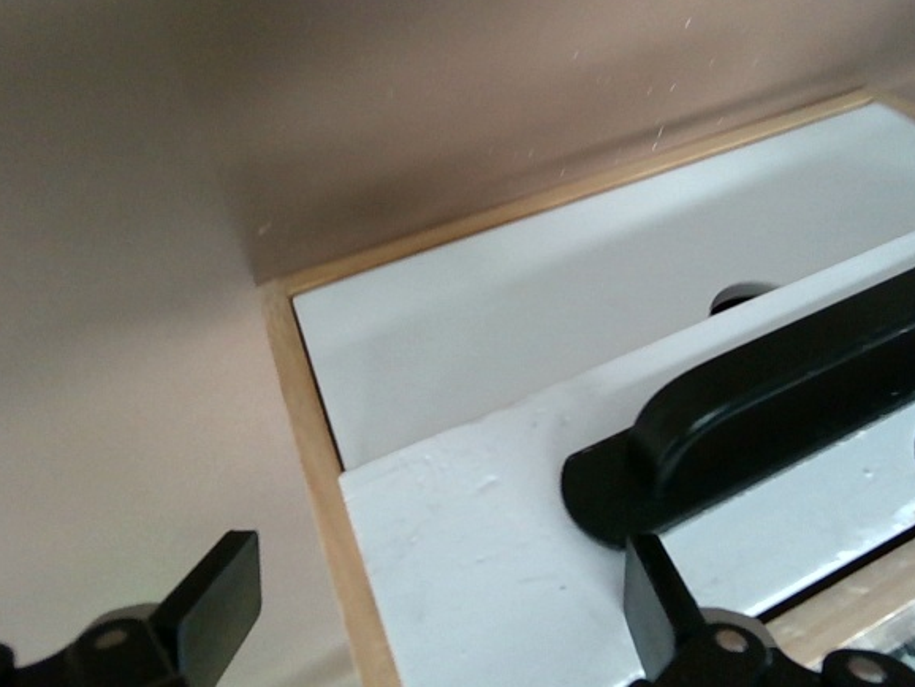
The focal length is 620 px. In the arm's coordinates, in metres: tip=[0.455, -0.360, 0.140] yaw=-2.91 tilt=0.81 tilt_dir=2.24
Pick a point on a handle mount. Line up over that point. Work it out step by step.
Handle mount: pixel (793, 402)
Where the gripper would land: (314, 237)
Error right in the image ~ 0.116 m
Error up in the image ~ 0.003 m
Image right, in the arm's axes = (cos(yaw), sin(yaw)) = (cos(-2.91), sin(-2.91)) = (-0.973, -0.230)
Image up, in the arm's axes = (-sin(yaw), cos(yaw)) = (0.230, -0.973)
Move = error right * image right + error up * image up = 0.116 * (-0.973, -0.230) + 0.003 * (0.230, -0.973) = (-0.112, -0.030) m
New position = tip + move = (0.455, -0.360) + (-0.112, -0.030) = (0.343, -0.390) m
Distance to move = sqrt((-0.112)**2 + (-0.030)**2) = 0.116 m
Lined up already (within 0.02 m)? 0.116 >= 0.02, so no
